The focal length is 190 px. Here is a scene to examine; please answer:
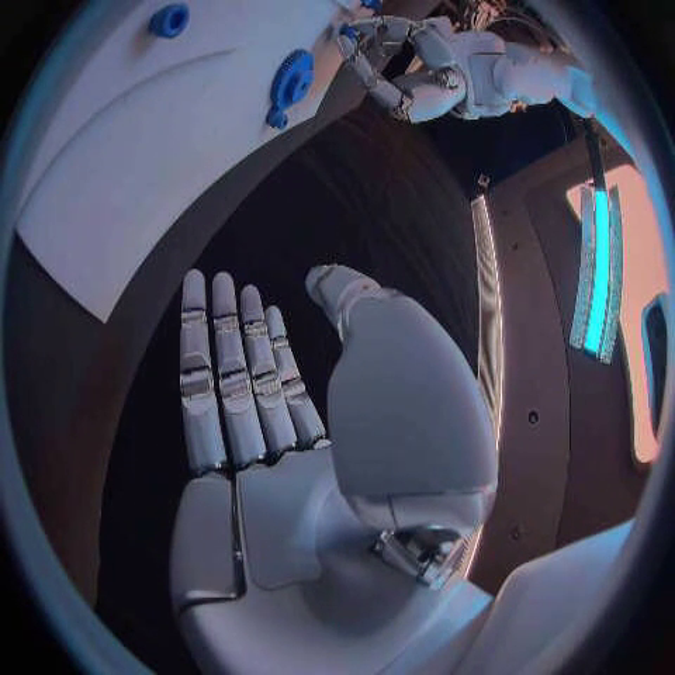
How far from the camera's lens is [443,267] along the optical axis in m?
1.25

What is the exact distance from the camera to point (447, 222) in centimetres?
143.3

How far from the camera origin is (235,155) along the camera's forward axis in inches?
6.08

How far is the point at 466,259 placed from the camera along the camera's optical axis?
156.8cm

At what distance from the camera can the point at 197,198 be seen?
0.474 feet

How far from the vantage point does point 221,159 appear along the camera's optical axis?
138 mm

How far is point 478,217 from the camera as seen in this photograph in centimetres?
193.7

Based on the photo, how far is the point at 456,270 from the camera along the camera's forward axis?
4.553 feet

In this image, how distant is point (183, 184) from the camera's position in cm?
11.1

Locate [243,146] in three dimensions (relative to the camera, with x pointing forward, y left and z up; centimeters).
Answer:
(15.8, 9.9, 16.9)
